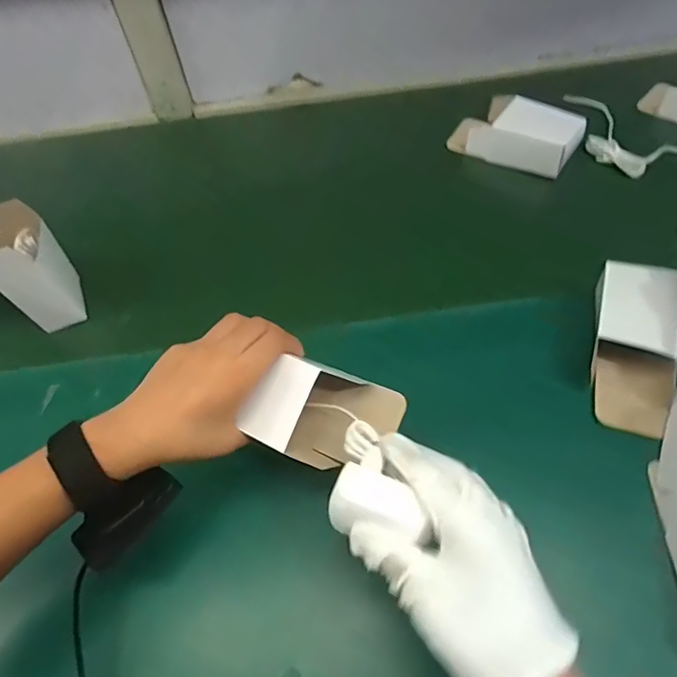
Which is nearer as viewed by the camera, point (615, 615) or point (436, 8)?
point (615, 615)

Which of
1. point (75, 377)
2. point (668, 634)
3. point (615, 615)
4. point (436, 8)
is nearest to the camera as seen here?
point (668, 634)

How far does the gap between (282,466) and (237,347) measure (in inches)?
5.95

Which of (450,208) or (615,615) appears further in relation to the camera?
(450,208)

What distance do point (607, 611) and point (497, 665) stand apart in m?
0.218

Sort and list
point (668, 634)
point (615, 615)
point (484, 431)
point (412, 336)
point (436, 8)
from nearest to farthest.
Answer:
point (668, 634) < point (615, 615) < point (484, 431) < point (412, 336) < point (436, 8)

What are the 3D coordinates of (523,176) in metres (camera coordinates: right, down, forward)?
(0.224, -0.196, 0.613)

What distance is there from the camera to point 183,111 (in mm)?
723

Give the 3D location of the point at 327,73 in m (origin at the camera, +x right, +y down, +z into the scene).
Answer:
(-0.017, -0.415, 0.792)

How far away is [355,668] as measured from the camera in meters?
0.386

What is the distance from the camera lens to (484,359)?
561mm

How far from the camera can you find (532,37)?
77.3 centimetres

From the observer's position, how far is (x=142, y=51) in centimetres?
65.4

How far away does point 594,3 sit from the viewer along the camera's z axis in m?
0.736

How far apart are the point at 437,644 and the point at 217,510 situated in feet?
0.821

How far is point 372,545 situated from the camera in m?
0.279

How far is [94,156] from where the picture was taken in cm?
70.7

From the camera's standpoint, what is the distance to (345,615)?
40.6cm

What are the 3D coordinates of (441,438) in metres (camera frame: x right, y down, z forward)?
(0.116, 0.112, 0.568)

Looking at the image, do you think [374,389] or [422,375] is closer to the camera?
[374,389]

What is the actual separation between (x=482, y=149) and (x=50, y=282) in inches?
19.78

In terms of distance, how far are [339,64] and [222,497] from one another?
67.2 centimetres

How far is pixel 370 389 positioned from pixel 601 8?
72.0cm
